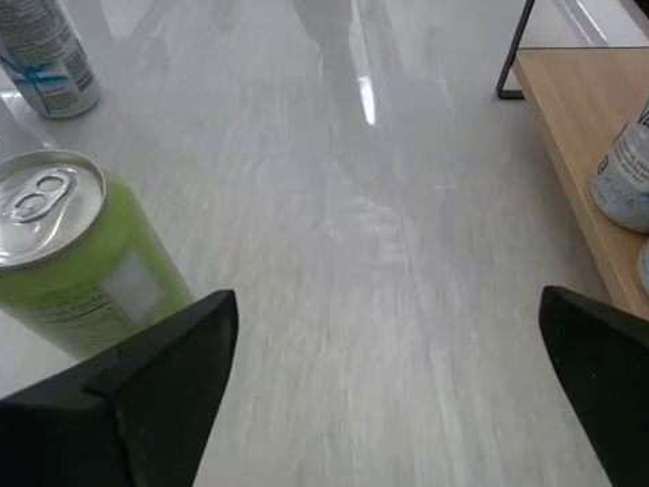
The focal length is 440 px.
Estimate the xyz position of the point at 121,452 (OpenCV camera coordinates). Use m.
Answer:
(-0.028, 0.029, 0.062)

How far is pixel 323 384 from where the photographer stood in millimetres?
250

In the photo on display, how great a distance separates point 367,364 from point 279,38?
13.47 inches

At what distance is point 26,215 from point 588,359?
0.185 meters

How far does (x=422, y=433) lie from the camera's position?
234 mm

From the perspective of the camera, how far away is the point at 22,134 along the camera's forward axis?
1.208ft

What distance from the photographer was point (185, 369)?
8.0 centimetres

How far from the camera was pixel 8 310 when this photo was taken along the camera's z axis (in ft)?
0.560

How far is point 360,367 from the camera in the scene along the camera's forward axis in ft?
0.838

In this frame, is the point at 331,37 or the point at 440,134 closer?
the point at 440,134

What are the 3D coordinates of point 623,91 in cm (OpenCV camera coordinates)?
(22.9, -11.7, 32.1)

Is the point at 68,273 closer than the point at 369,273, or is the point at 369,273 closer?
the point at 68,273

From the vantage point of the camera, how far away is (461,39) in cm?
44.2

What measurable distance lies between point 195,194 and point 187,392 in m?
0.267

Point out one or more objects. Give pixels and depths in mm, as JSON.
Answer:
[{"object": "green can", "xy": [45, 257], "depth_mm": 158}]

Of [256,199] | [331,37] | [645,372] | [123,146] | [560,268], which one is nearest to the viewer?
[645,372]

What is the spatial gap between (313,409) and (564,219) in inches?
8.80

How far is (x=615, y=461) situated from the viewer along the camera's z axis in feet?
0.260
